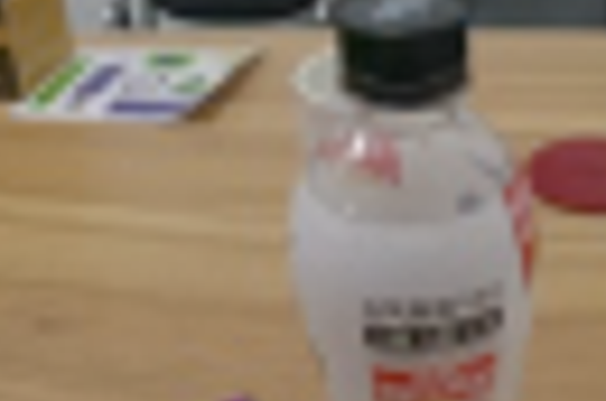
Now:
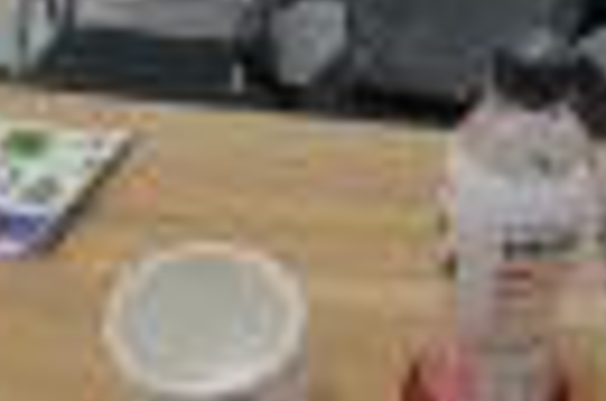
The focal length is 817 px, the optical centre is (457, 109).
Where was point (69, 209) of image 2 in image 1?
[218, 95]
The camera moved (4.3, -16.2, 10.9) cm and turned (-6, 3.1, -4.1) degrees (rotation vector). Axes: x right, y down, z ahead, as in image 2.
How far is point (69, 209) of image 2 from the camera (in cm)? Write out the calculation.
Match in image 1: (218, 95)
Lens distortion: too large to triangulate
Depth by eye ~ 51.4 cm
